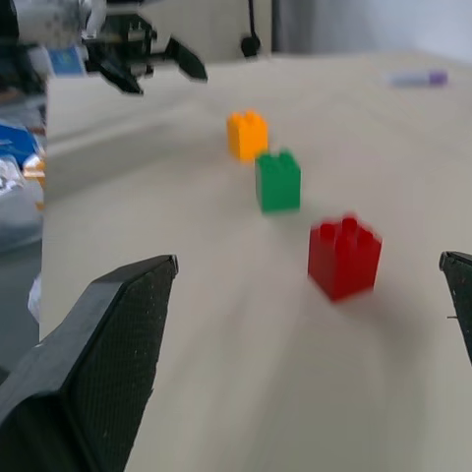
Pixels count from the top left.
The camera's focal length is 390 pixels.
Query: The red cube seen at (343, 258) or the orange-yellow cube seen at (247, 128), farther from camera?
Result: Measured from the camera, the farther of the red cube seen at (343, 258) and the orange-yellow cube seen at (247, 128) is the orange-yellow cube.
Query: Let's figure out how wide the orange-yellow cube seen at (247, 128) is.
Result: Edge to edge, the orange-yellow cube seen at (247, 128) spans 4.0 centimetres.
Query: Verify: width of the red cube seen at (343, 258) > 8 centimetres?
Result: No.
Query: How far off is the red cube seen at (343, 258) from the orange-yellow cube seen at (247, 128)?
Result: Going straight from the orange-yellow cube seen at (247, 128) to the red cube seen at (343, 258) covers 20.9 centimetres.
